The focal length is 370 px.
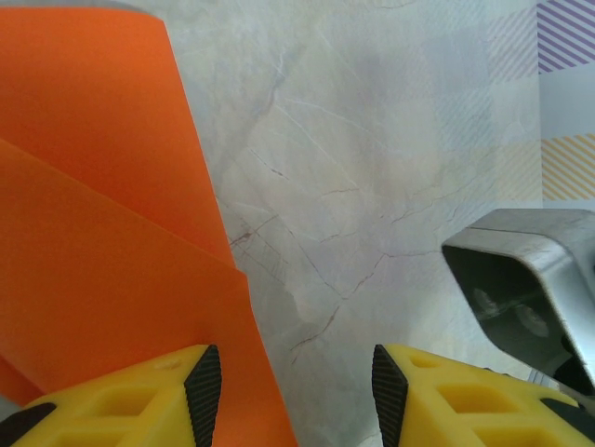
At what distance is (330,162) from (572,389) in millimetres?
99

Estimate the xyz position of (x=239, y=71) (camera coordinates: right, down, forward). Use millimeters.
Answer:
(-15, -45, 107)

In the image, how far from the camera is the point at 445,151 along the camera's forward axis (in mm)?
224

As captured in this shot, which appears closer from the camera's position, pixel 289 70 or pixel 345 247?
pixel 289 70

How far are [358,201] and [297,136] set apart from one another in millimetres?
44

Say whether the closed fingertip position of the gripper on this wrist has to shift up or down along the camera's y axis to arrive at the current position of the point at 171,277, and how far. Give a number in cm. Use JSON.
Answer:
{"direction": "up", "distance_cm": 2.2}

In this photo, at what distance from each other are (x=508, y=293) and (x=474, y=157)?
0.20 meters

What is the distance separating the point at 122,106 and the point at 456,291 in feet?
0.75

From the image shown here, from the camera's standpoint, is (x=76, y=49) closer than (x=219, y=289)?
Yes

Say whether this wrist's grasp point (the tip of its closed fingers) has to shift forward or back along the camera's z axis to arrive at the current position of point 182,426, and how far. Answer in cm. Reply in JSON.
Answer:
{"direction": "back", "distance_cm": 2.6}

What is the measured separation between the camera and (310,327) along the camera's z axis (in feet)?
0.44

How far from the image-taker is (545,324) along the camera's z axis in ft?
0.29

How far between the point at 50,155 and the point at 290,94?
7.6 cm

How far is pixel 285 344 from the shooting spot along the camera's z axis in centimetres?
12.3

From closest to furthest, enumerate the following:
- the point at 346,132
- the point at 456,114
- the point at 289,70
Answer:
the point at 289,70, the point at 346,132, the point at 456,114

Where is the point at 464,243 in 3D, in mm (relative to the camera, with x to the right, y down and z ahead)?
(50, 5, 106)

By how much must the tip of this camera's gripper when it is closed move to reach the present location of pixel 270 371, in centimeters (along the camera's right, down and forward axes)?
(-0.8, 1.1, 2.2)

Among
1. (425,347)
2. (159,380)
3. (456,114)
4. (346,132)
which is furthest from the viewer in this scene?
(456,114)

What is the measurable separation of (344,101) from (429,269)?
11.4 centimetres

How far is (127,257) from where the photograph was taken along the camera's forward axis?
0.08 metres

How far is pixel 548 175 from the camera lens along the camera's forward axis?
0.51 meters

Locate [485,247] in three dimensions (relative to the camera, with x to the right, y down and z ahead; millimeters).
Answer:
(52, 6, 97)

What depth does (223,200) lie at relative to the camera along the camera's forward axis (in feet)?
0.34

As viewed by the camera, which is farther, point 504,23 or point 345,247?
point 504,23

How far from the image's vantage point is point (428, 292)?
0.681ft

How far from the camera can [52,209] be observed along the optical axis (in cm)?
7.1

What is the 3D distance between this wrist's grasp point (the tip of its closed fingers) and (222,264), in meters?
0.03
